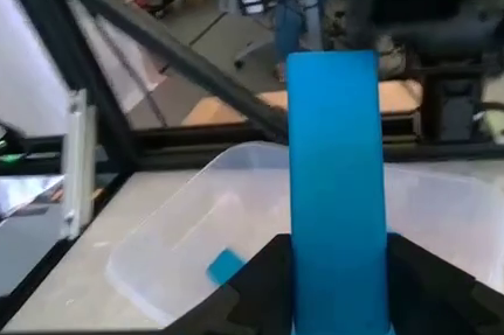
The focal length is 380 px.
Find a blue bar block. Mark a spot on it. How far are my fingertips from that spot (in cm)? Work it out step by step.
Where the fingertips would meet: at (334, 259), depth ~ 10.9 cm
Blue bar block: at (338, 221), depth ~ 9.6 cm
Ahead = object depth - fingertip depth = 9.6 - 10.9 = -1.3 cm
Right of the fingertips ~ 0.0 cm
Down from the fingertips ~ -1.2 cm
Distance = sqrt(ahead**2 + right**2 + down**2) = sqrt((-1.3)**2 + 0.0**2 + (-1.2)**2) = 1.8 cm
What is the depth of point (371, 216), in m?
0.095
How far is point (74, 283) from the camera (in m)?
0.329
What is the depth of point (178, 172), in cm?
43.8
